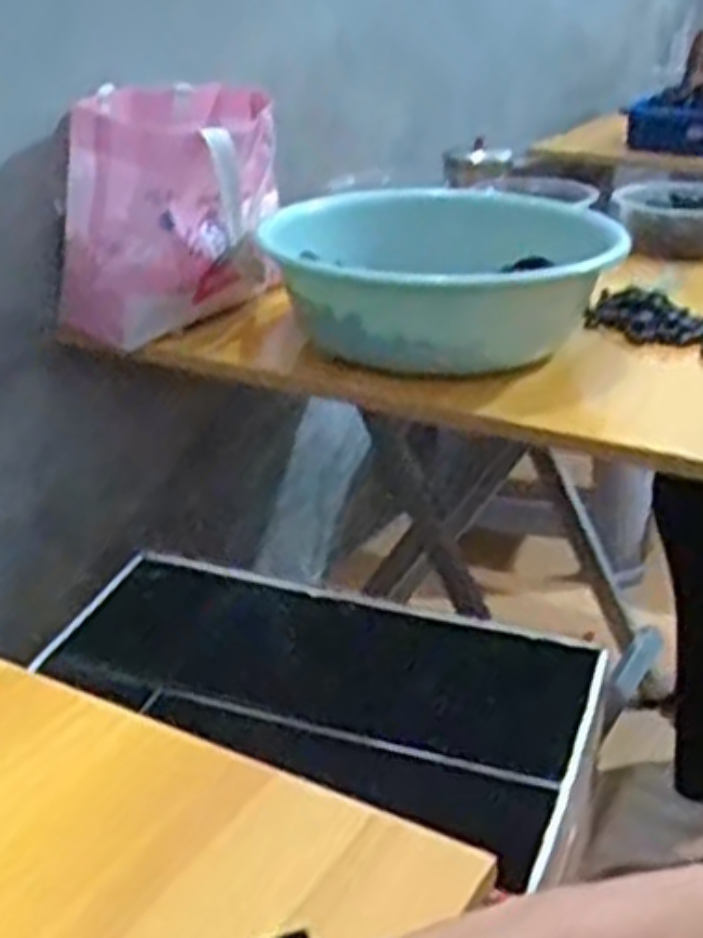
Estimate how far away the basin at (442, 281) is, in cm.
105.0
